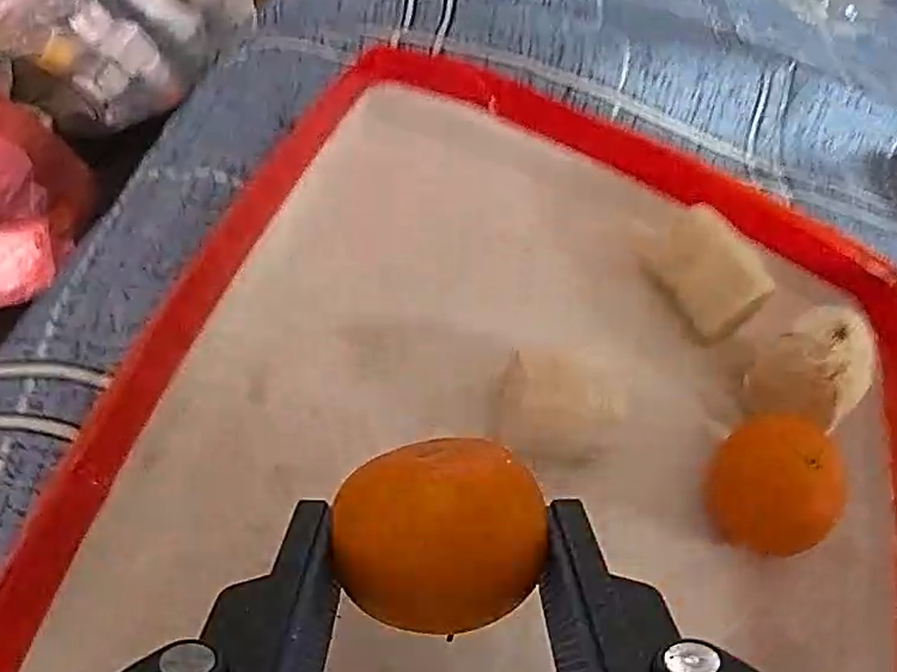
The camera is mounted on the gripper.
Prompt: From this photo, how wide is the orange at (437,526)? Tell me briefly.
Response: 3.2 cm or so.

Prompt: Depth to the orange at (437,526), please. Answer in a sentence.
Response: That's 10.2 cm.

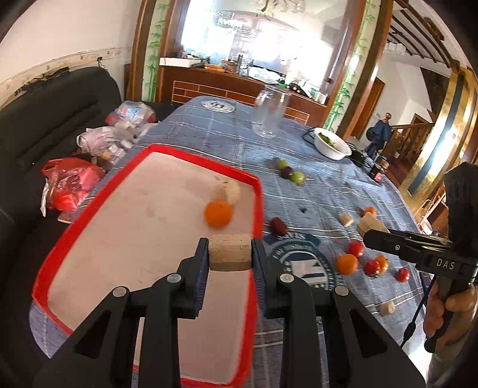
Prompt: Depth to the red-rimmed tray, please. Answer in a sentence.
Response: That's 20.8 cm.

